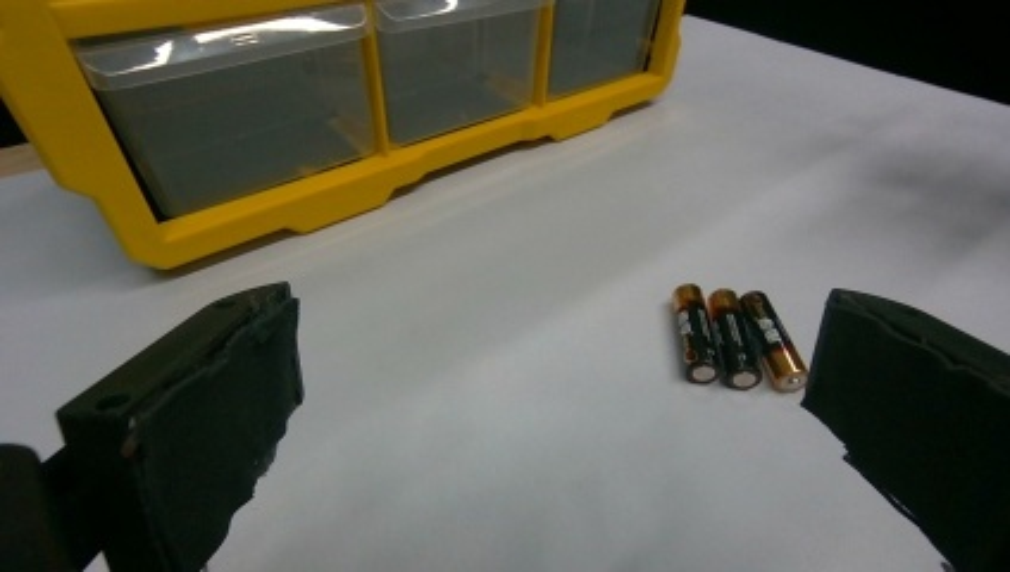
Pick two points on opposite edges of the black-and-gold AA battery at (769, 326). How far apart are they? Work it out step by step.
Real size ≈ 4.8 cm
Endpoints: (756, 292), (794, 390)
Size in the image = sqrt((794 - 756)^2 + (390 - 292)^2) = 105 px
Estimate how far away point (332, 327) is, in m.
0.232
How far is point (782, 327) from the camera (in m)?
0.225
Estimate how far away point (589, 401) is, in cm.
20.8
